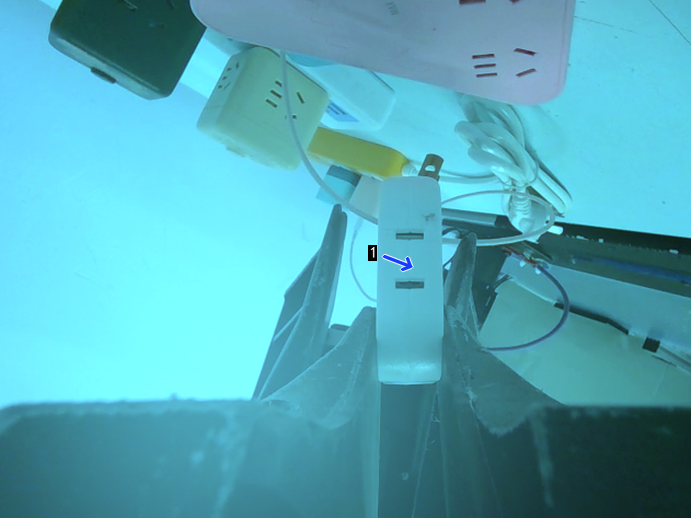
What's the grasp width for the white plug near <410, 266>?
0.017 m
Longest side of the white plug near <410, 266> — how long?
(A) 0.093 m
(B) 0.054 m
(B)
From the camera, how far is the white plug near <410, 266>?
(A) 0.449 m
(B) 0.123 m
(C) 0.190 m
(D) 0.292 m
(B)
